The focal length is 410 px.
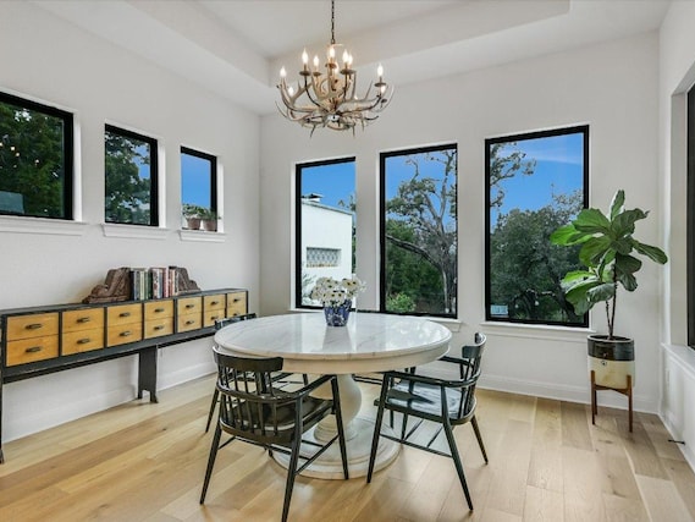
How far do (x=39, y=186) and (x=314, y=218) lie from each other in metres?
2.73

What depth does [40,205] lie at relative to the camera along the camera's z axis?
10.2ft

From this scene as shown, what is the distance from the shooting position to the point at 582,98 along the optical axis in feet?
11.5

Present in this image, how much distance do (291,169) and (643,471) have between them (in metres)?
4.26

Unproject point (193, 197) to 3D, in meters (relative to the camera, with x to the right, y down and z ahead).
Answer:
(-1.67, -0.69, 4.44)

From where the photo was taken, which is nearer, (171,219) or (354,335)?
(354,335)

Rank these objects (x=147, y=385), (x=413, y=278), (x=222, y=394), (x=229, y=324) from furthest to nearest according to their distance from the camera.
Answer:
1. (x=413, y=278)
2. (x=147, y=385)
3. (x=229, y=324)
4. (x=222, y=394)

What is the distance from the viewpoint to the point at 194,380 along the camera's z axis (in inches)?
164

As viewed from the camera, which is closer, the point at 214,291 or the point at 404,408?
the point at 404,408

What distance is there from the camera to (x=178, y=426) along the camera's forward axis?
3047 mm

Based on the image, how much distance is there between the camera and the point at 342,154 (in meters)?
4.64

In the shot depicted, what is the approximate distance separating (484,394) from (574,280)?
1.30m

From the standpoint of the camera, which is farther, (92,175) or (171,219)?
(171,219)

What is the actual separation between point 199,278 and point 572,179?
148 inches

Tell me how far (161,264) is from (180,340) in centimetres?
78

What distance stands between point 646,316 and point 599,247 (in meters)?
0.87

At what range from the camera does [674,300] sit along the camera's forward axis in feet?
9.46

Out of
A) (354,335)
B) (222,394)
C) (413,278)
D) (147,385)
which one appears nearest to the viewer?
(222,394)

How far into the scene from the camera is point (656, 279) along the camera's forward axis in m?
3.21

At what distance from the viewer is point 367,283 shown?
4467mm

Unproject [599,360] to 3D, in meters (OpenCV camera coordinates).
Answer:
(1.86, 0.73, 2.99)

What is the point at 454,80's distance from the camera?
402cm

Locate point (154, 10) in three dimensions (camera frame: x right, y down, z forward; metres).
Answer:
(-1.49, -1.93, 3.15)
